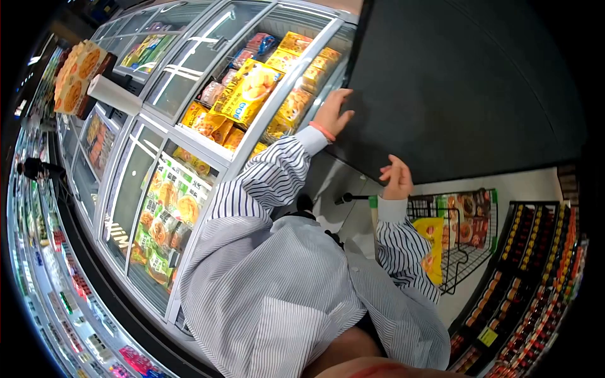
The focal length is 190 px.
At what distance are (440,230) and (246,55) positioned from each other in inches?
52.92

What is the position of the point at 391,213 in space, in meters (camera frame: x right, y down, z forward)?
(0.188, 0.051, 0.361)

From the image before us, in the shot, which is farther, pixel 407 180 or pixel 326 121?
pixel 326 121

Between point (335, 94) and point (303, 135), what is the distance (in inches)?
4.67

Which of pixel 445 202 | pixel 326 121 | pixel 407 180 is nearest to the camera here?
pixel 407 180

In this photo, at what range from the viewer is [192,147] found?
1.920ft

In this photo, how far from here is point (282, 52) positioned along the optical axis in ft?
2.89

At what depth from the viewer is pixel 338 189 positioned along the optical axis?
1.39 meters

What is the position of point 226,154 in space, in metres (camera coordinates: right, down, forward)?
(-0.230, -0.110, 0.581)

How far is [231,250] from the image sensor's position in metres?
0.23

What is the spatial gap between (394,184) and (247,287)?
32.1cm

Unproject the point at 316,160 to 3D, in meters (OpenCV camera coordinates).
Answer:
(0.133, -0.213, 1.440)

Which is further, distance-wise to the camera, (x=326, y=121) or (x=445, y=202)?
(x=445, y=202)

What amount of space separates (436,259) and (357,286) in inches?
22.77

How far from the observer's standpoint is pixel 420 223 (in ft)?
2.03

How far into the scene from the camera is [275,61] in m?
0.88

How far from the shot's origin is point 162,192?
2.532ft

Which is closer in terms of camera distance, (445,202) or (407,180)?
(407,180)

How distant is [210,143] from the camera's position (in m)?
0.58

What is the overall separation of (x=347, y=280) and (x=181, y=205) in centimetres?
79.0

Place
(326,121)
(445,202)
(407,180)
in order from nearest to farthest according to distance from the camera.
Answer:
(407,180)
(326,121)
(445,202)

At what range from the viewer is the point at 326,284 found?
21.7 centimetres

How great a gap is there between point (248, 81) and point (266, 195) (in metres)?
0.71
